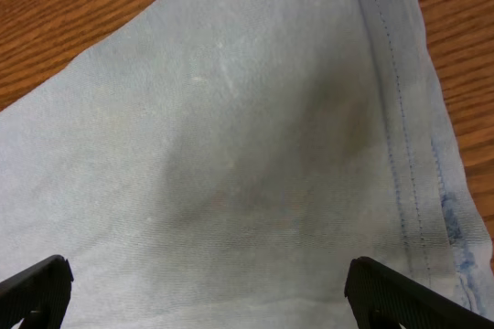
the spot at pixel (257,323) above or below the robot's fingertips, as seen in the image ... below
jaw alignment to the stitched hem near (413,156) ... 3 in right, 1 in up
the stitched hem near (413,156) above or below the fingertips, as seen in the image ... above
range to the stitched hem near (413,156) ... 5 in
